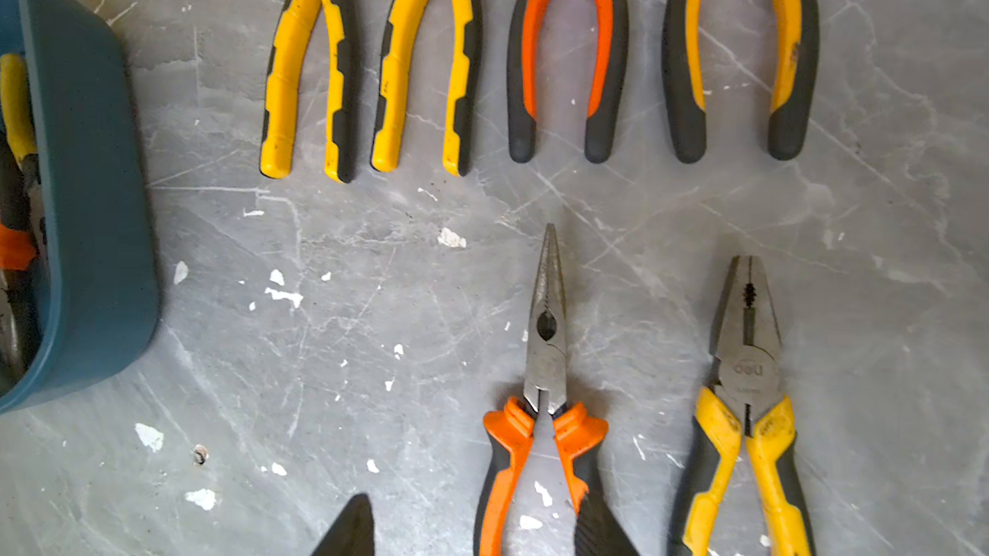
**Give the lateral move that would center the gripper on the dark teal storage box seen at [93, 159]. Report lengths in centimetres.**
19.8 cm left, approximately.

**If the hand keeps moving straight where it points, how far until the fingertips are level with the dark teal storage box, in centimetres?**
I'd say 17.8 cm.

